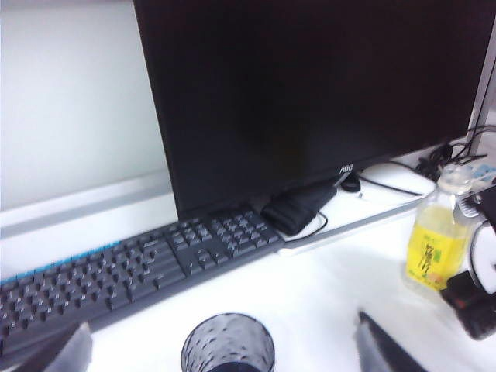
What's the sideways direction that gets the gripper in line with the black keyboard at x=132, y=267?
Answer:
Left.
Locate the cup at x=229, y=342 first; is the black keyboard at x=132, y=267 on its left or right side in the image?
Answer:
Left.
Does the cup at x=229, y=342 need to move down or up in the image so that it reaches the black keyboard at x=132, y=267?
Answer:
Up.
